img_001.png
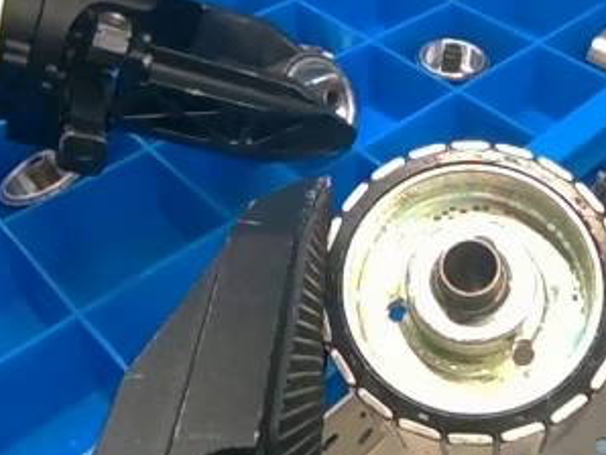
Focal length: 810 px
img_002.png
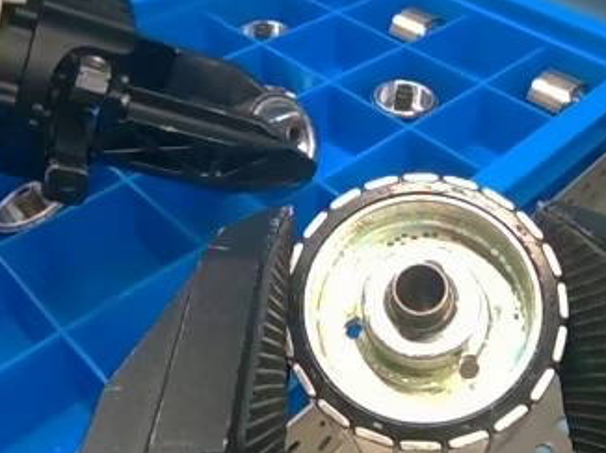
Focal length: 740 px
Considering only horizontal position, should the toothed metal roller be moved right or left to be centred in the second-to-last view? left
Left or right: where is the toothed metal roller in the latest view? right
